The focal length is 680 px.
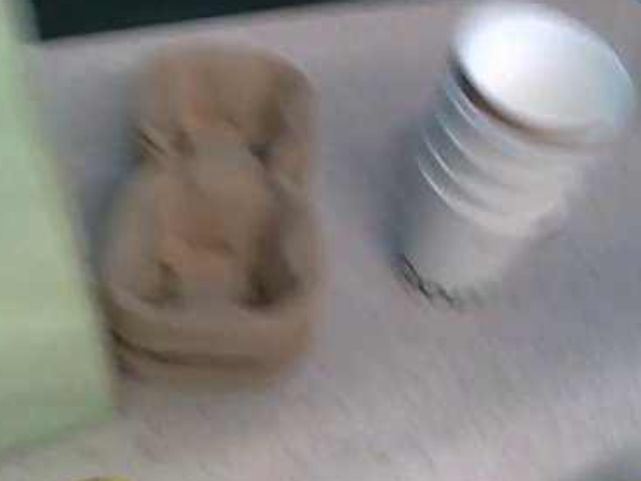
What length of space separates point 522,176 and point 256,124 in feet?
0.597

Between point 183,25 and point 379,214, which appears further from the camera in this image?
point 183,25

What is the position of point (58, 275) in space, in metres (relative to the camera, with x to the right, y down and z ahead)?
(-0.100, 0.014, 0.266)

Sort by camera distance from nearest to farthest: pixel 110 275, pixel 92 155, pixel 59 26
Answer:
pixel 110 275 < pixel 92 155 < pixel 59 26

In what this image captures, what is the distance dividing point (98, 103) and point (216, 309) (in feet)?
0.935

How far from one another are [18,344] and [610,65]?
0.301 metres

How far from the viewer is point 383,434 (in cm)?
38.4

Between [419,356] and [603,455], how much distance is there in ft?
0.412

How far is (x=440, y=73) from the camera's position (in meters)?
0.604

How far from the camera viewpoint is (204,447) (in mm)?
367

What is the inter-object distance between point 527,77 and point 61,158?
318mm

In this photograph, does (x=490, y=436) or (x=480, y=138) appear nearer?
(x=480, y=138)

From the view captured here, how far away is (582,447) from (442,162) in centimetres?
19.7

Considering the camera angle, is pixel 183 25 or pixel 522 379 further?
pixel 183 25

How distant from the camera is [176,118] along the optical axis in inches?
16.87

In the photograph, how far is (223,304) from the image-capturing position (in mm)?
301

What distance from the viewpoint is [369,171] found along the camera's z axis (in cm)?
51.6

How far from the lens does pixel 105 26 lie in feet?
1.856

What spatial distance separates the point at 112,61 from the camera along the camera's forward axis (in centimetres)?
55.2

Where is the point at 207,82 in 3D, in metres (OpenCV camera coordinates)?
(-0.070, -0.099, 0.432)

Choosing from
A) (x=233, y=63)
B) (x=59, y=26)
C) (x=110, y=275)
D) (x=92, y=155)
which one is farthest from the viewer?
(x=59, y=26)

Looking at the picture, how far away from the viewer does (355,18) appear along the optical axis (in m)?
0.640

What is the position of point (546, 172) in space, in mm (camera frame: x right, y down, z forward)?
(109, -33, 320)
